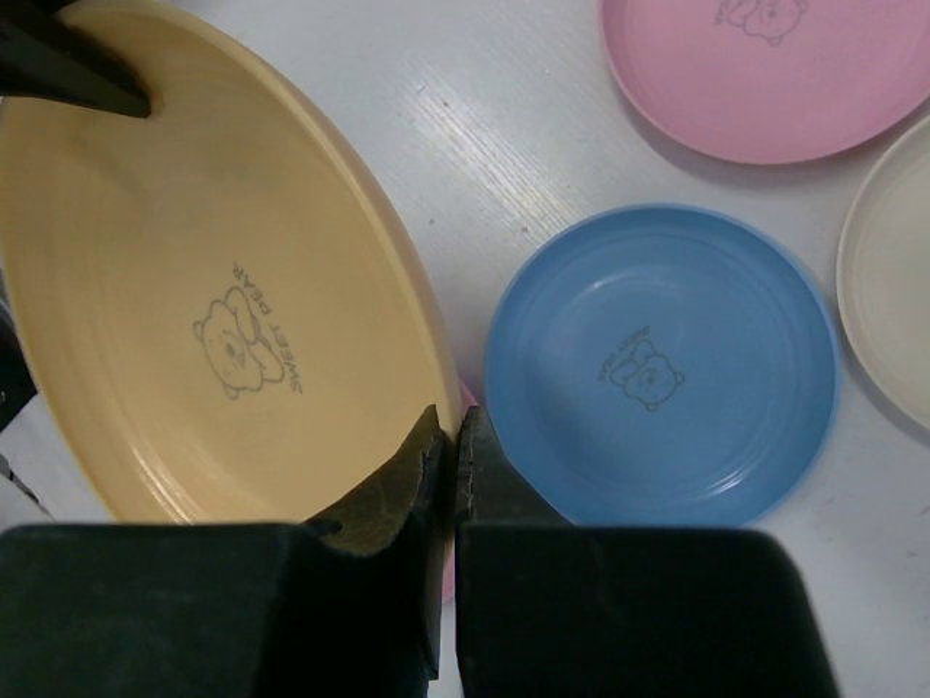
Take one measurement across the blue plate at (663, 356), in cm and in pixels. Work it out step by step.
Real size ≈ 19.6 cm
Edge pixels: (486, 365), (839, 365)
Size in pixels = 839 − 486 = 353 px
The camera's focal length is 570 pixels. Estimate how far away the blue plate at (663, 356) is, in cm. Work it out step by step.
Distance from the camera = focal length × real size ÷ size in pixels = 570 × 19.6 ÷ 353 = 31.6 cm
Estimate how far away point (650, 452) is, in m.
0.350
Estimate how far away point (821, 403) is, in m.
0.313
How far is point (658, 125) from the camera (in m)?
0.328
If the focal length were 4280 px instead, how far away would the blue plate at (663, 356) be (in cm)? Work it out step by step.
Distance from the camera = focal length × real size ÷ size in pixels = 4280 × 19.6 ÷ 353 = 237.6 cm
